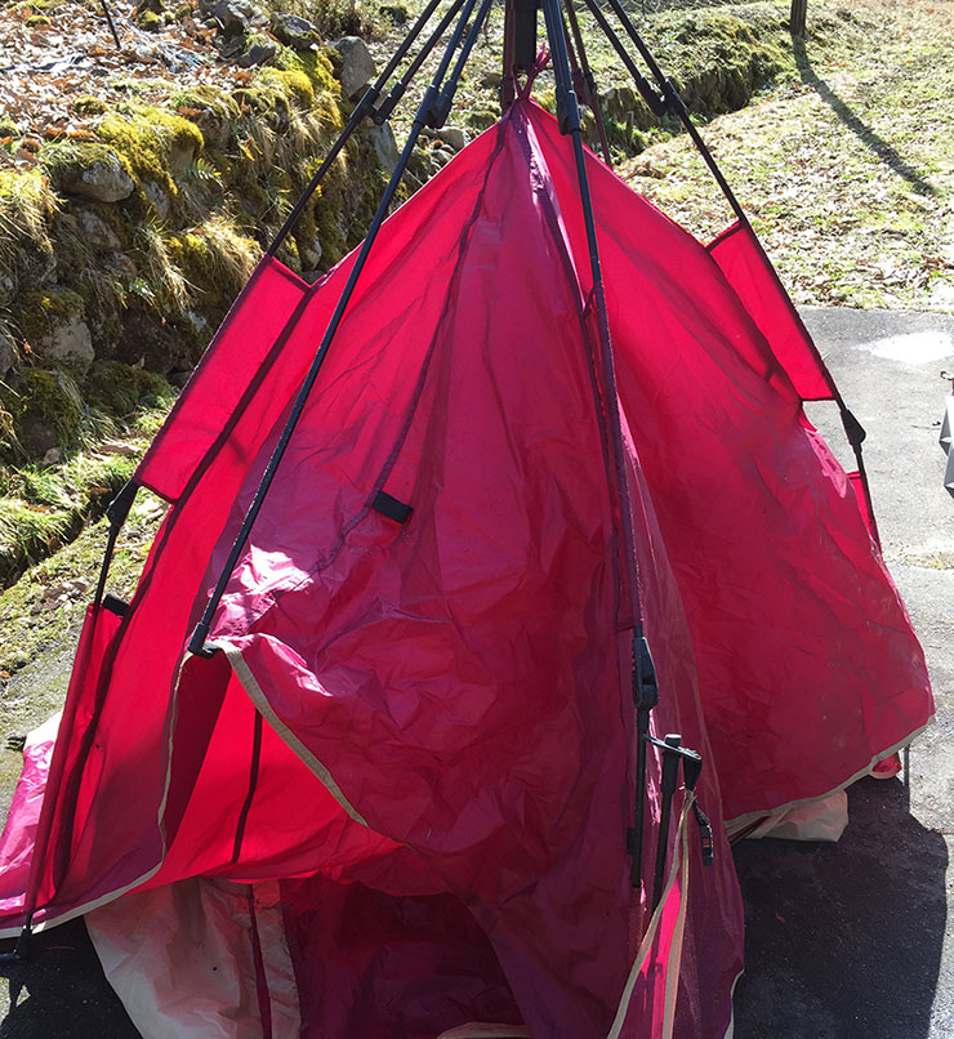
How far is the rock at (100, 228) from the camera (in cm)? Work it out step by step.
Endpoints: (79, 207), (112, 252)
Actual size: about 31.0 cm
Size in the image = sqrt((112 - 79)^2 + (252 - 207)^2) = 56 px
Focal length: about 1010 px
Distance = focal length * actual size / size in the image = 1010 * 31.0 / 56 = 559.1 cm
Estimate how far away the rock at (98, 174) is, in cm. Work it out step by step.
Endpoints: (61, 184), (134, 184)
Actual size: about 40.1 cm
Size in the image = 134 - 61 = 73 px
Distance = focal length * actual size / size in the image = 1010 * 40.1 / 73 = 554.8 cm
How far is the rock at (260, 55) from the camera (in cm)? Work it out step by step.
Endpoints: (238, 64), (276, 45)
Actual size: about 31.3 cm
Size in the image = sqrt((276 - 238)^2 + (64 - 45)^2) = 42 px
Distance = focal length * actual size / size in the image = 1010 * 31.3 / 42 = 752.7 cm
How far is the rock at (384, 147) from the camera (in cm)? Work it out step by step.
Endpoints: (374, 124), (391, 172)
Actual size: about 39.5 cm
Size in the image = sqrt((391 - 374)^2 + (172 - 124)^2) = 51 px
Distance = focal length * actual size / size in the image = 1010 * 39.5 / 51 = 782.3 cm
